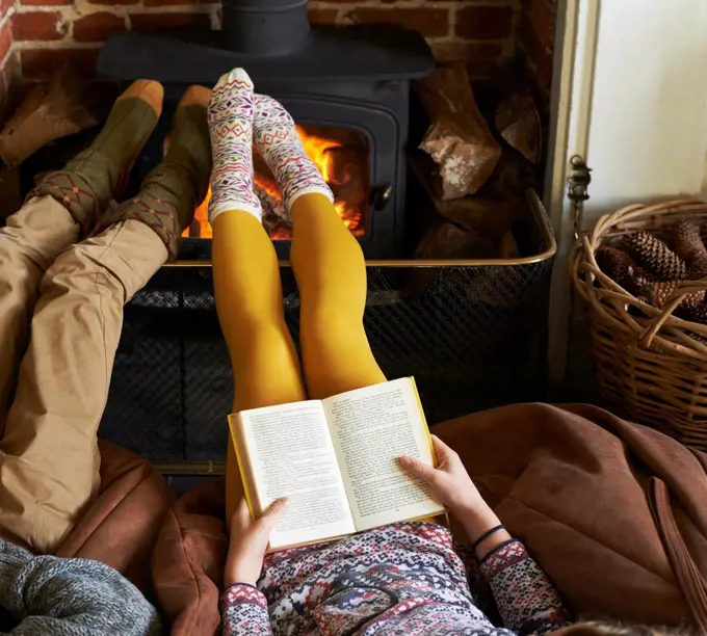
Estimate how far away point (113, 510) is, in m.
1.35
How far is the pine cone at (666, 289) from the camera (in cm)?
157.4
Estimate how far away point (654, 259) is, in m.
1.66
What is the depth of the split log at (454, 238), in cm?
203.3
